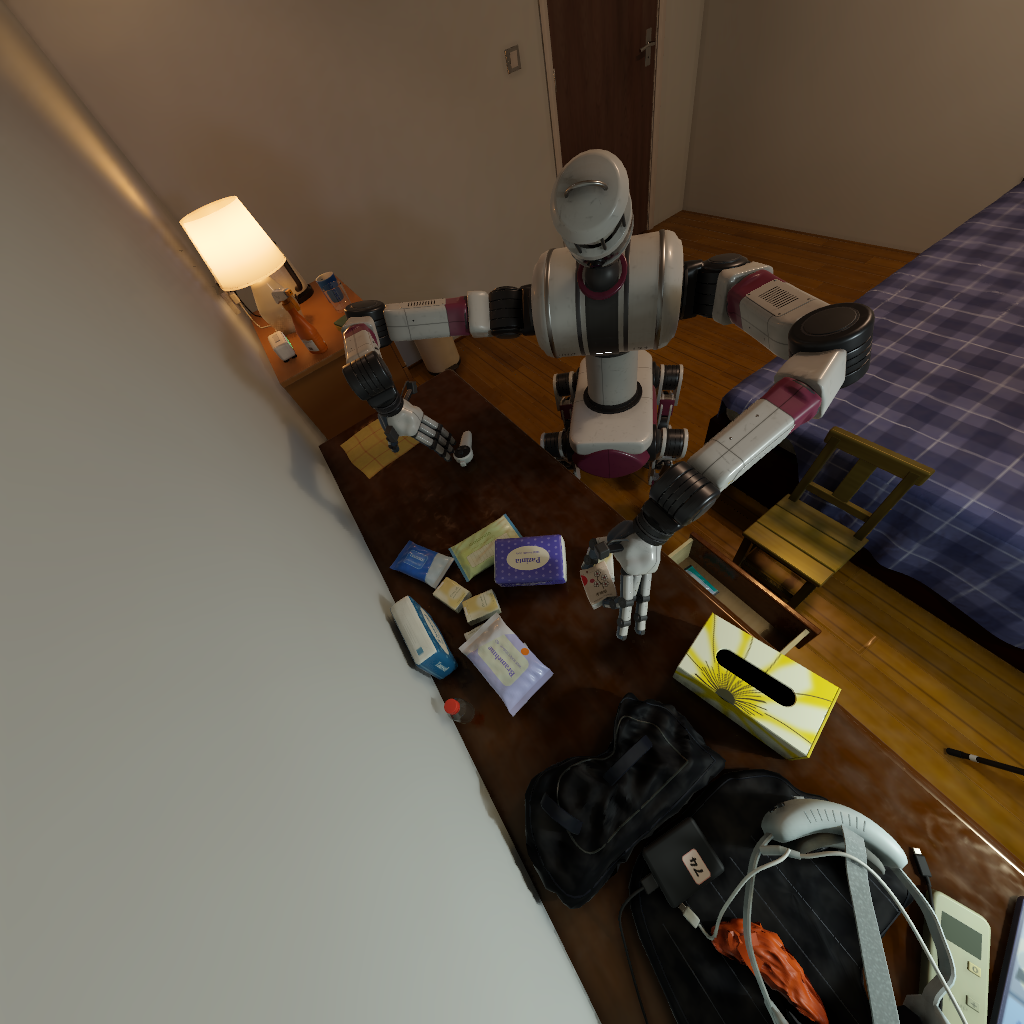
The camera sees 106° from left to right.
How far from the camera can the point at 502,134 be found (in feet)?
7.301

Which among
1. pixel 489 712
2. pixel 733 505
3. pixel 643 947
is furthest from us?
pixel 733 505

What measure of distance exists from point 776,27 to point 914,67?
805 mm

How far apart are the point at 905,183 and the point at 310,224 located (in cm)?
324.7

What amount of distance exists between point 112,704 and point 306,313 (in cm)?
189.1

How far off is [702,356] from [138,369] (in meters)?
2.376

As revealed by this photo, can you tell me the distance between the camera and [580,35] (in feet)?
7.034

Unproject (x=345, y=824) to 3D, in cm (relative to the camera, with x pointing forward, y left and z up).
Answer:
(30.7, 13.3, -25.0)

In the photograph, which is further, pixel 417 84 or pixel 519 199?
pixel 519 199

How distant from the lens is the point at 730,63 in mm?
2442

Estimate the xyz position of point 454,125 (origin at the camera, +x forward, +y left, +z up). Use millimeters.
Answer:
(2082, 312, 2096)

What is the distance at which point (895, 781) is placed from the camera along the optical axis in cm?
56.1

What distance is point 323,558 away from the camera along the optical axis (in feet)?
2.173

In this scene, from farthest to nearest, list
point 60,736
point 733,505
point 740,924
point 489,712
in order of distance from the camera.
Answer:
point 733,505 → point 489,712 → point 740,924 → point 60,736

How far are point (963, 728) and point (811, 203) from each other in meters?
3.072

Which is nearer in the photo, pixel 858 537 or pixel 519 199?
pixel 858 537

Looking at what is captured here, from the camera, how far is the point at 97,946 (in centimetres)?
14.7

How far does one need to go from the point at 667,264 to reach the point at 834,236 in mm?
2836

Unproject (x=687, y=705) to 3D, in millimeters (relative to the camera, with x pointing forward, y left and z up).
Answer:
(672, -307, -339)

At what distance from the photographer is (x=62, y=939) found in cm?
14.0

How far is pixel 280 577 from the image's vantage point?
0.474 m

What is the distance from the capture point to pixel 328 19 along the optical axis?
163.8 centimetres

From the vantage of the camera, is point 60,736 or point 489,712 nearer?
point 60,736
